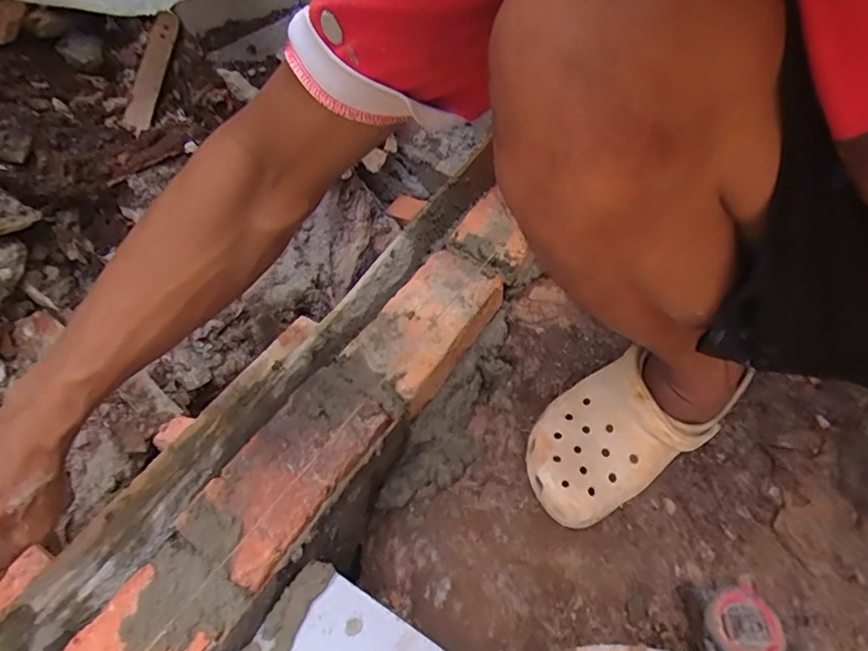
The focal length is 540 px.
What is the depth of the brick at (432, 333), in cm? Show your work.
Opposite edges: (498, 276), (394, 390)
Real size ≈ 17.4 cm
Apparent size = √((498 − 394)² + (390 − 276)²) = 154 px
Depth = focal length × real size ÷ apparent size = 540 × 17.4 ÷ 154 = 61.0 cm
